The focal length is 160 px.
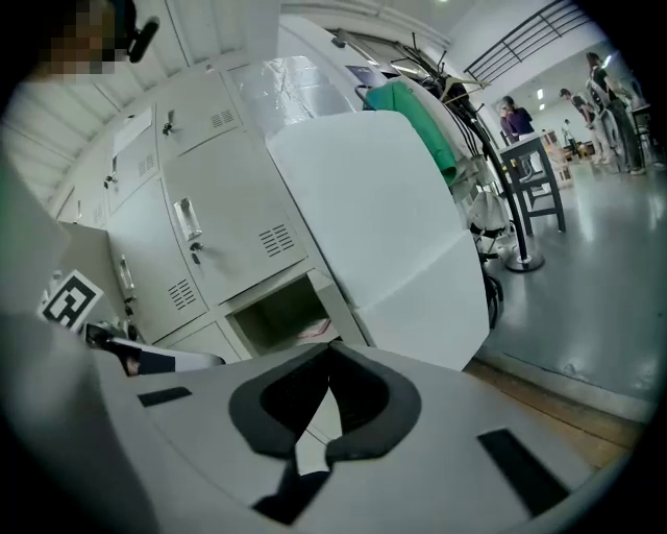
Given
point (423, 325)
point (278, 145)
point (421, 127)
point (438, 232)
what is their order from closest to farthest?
point (278, 145) < point (423, 325) < point (438, 232) < point (421, 127)

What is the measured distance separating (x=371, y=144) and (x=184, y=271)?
2.011ft

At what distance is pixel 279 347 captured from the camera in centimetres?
51.8

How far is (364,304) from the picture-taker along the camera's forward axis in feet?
1.26

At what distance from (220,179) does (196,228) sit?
0.14m

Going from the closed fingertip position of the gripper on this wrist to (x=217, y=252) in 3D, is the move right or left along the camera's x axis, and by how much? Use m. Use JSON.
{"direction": "left", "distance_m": 0.254}

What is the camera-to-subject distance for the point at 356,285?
390 millimetres

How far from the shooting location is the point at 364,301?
1.262ft

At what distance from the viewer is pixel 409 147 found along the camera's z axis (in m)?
0.42

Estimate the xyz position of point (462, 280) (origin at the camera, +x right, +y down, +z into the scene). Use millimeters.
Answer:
(422, 54, 424)

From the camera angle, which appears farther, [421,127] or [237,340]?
[421,127]

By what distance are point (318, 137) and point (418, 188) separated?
1.072ft

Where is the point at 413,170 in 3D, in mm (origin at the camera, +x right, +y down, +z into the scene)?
(254, -290, 420)

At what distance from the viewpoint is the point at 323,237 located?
0.38m

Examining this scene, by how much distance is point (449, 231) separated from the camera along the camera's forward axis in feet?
1.48

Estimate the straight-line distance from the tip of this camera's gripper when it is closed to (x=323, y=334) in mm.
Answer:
409

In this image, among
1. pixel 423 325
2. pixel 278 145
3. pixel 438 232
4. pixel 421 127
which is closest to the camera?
pixel 278 145

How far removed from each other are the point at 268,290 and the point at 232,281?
0.09 m

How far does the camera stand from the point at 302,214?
0.39 metres

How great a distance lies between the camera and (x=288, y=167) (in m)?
0.34

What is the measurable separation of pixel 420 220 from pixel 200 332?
2.250ft

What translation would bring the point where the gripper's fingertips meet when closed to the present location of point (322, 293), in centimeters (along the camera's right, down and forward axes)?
(-1.6, 2.4, 28.9)

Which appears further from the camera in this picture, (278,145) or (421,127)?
(421,127)

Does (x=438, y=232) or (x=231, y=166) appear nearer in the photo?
(x=231, y=166)

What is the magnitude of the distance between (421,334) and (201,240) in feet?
2.00

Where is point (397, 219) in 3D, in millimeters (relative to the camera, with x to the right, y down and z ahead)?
(182, -121, 409)

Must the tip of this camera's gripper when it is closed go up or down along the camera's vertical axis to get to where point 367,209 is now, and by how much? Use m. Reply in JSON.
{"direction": "up", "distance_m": 0.194}
